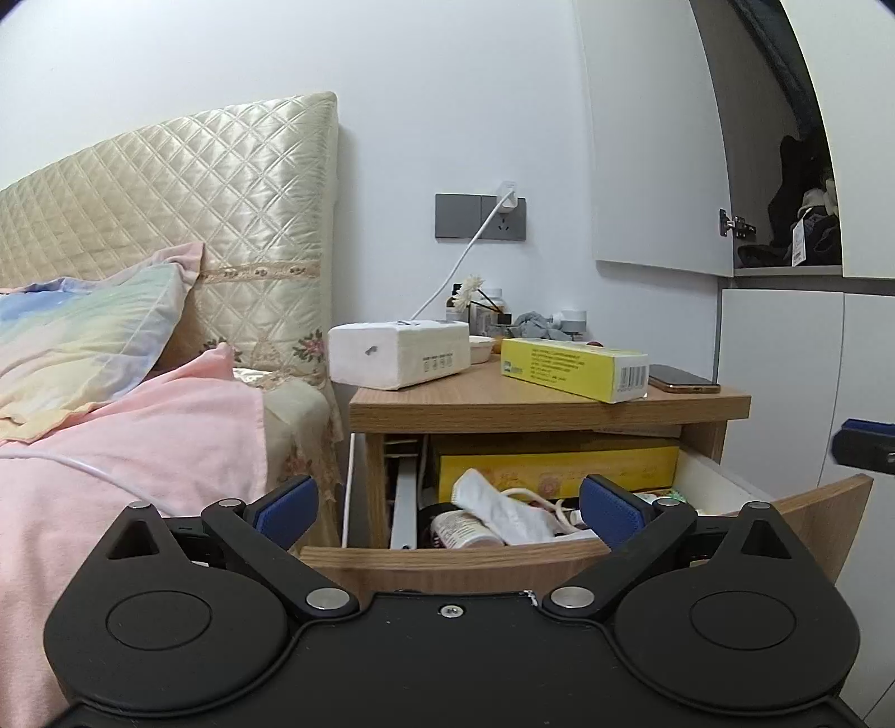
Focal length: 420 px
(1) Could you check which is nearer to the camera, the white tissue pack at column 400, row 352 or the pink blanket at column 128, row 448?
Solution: Looks like the pink blanket.
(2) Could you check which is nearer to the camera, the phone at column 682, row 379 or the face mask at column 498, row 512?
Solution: Looks like the face mask.
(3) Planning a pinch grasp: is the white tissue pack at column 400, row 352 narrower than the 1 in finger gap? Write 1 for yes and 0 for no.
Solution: 0
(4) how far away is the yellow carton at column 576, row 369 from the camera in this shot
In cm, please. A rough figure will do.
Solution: Approximately 35 cm.
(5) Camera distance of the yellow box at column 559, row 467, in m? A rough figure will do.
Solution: The depth is 0.38 m.
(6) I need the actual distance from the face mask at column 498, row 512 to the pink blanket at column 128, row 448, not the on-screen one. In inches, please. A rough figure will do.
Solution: Somewhere around 12 in.
